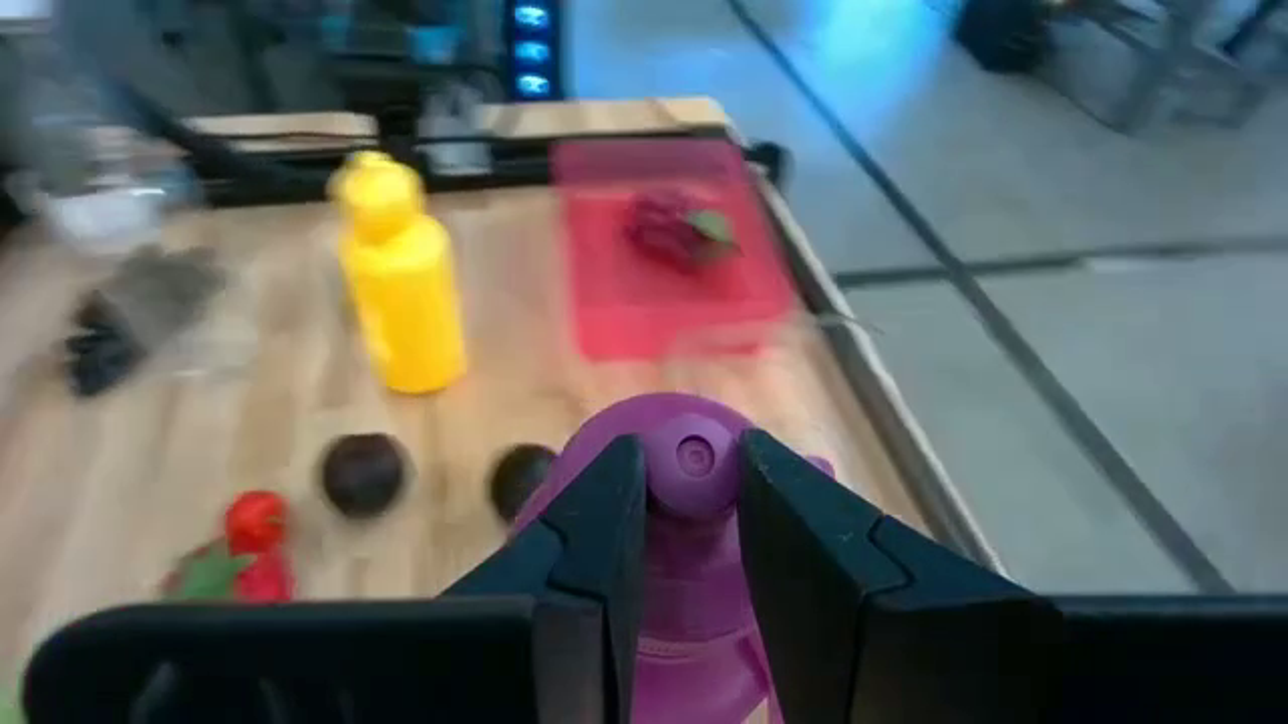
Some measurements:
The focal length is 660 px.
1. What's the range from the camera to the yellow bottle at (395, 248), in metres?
0.429 metres
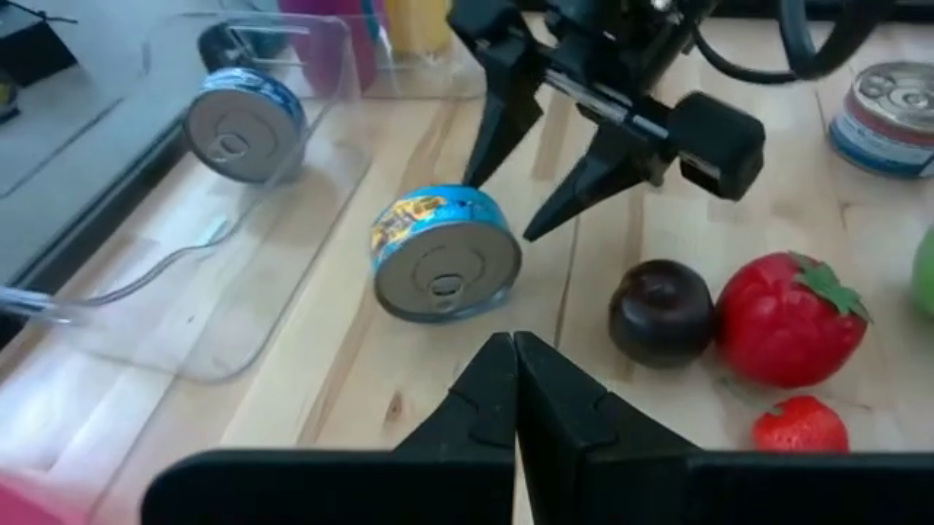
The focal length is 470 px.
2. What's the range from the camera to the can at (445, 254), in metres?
0.255 metres
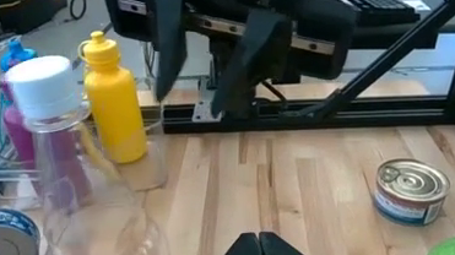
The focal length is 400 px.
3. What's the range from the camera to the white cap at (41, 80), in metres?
0.188 metres
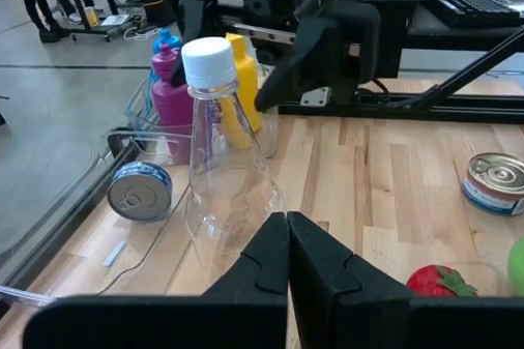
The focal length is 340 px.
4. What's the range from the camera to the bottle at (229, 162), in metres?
0.225 metres
